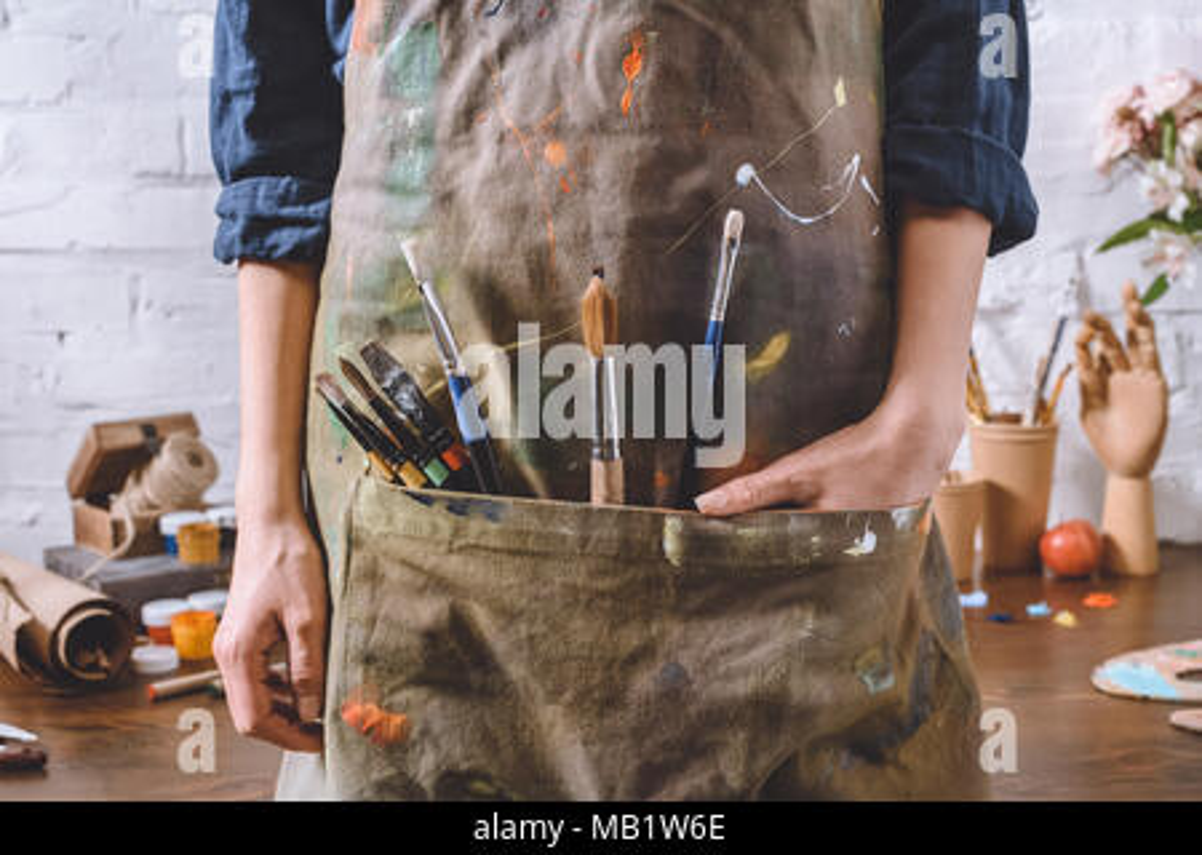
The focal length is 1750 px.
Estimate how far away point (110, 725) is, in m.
1.537
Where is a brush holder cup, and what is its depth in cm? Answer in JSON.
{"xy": [1013, 492], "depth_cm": 190.7}
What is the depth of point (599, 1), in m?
1.076
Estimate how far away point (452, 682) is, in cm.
106.1
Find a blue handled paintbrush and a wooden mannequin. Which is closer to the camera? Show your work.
Blue handled paintbrush: pixel (725, 289), depth ≈ 105.7 cm
Wooden mannequin: pixel (1125, 428), depth ≈ 190.2 cm
Compare the depths: 105.7 < 190.2
Answer: blue handled paintbrush
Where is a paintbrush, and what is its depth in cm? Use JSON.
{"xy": [458, 380], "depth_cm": 107.3}
